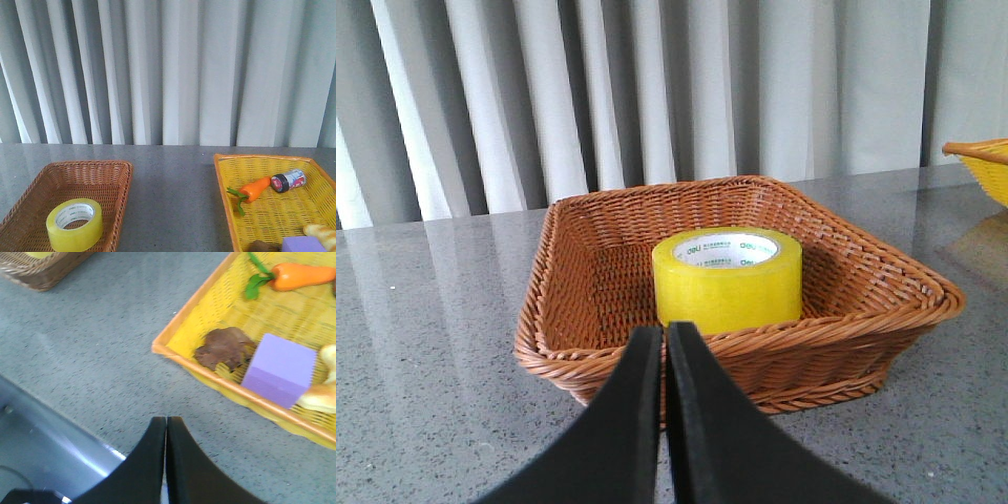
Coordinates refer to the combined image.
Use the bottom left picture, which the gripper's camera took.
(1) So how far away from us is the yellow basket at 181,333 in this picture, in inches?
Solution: 12 in
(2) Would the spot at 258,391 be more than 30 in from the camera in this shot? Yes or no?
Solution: no
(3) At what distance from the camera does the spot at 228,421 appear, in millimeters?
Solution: 321 mm
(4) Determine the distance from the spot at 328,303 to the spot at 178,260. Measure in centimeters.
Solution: 27 cm
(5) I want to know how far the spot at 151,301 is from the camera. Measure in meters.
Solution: 0.43 m
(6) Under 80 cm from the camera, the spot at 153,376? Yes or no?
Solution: yes
